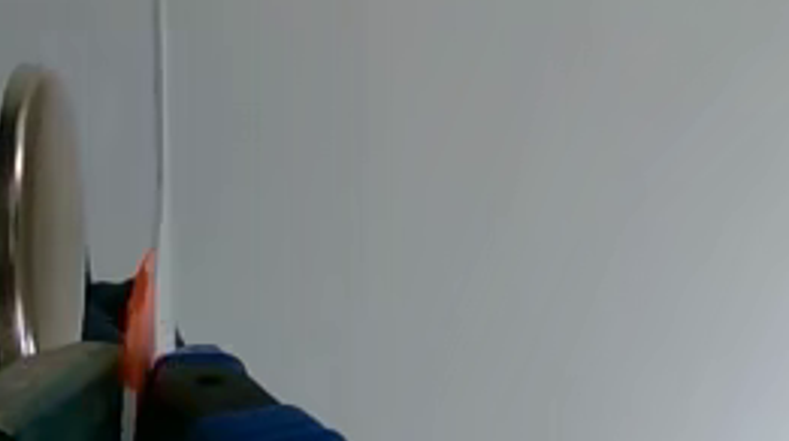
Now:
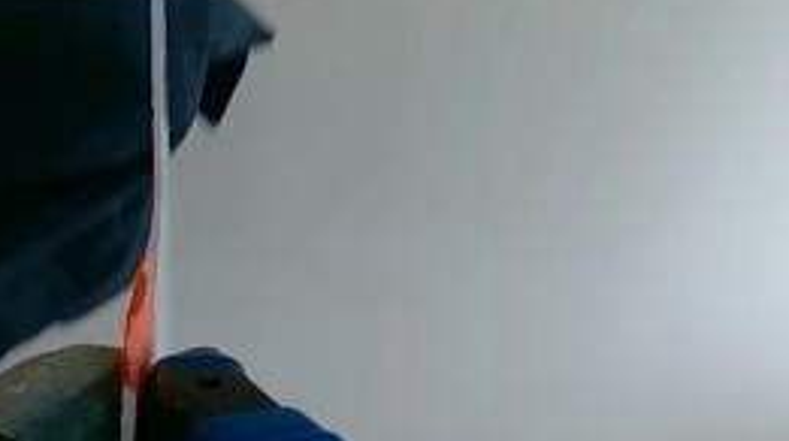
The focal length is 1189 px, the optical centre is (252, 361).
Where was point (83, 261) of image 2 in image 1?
out of view
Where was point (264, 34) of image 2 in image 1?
out of view
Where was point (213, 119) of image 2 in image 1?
out of view
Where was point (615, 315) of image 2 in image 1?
out of view
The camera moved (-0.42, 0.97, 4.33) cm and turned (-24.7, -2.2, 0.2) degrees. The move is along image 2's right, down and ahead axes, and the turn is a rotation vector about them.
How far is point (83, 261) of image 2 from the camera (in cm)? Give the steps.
Same point in image 1: out of view, so can't triangulate
Estimated depth ≈ 64.7 cm
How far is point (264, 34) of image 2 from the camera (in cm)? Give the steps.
Same point in image 1: out of view, so can't triangulate
Estimated depth ≈ 70.8 cm
